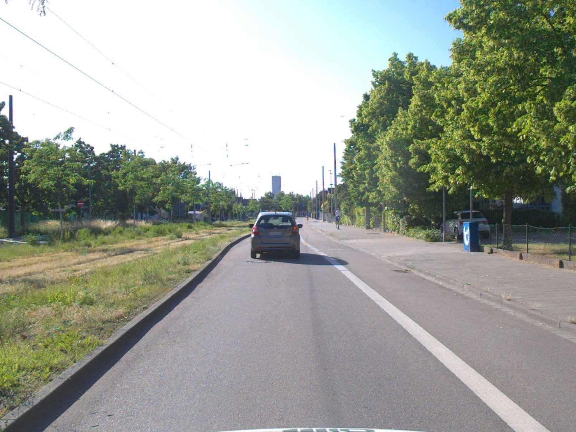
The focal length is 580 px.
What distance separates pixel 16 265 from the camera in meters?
18.3

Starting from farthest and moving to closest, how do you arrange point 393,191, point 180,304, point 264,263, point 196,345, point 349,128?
1. point 349,128
2. point 393,191
3. point 264,263
4. point 180,304
5. point 196,345

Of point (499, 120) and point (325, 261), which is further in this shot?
point (325, 261)

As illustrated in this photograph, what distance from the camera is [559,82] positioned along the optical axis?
39.5ft

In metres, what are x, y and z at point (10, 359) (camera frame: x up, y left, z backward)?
(-1.23, 2.51, -5.30)

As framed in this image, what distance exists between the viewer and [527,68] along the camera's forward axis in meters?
12.4

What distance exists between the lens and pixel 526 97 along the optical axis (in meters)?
12.2

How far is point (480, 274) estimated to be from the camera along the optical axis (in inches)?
519

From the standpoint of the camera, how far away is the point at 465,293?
1117cm

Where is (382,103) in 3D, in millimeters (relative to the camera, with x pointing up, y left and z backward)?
(6807, -5983, -36650)

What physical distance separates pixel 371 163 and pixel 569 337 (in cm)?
2999

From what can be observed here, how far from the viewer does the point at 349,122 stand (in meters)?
46.3

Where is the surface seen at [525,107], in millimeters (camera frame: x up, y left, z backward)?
(2220, -5117, -12409)

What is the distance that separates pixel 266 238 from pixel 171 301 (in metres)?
9.00

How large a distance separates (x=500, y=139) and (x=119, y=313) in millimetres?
9888

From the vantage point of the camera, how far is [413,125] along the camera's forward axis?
2910 cm

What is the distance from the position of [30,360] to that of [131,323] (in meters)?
2.15

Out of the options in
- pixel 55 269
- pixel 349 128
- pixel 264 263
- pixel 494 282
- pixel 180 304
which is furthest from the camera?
pixel 349 128

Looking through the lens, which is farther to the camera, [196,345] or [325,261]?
[325,261]

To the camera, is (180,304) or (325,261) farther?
(325,261)

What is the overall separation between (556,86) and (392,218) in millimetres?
26416

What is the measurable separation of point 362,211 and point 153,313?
48356 mm

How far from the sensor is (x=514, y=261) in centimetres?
1588
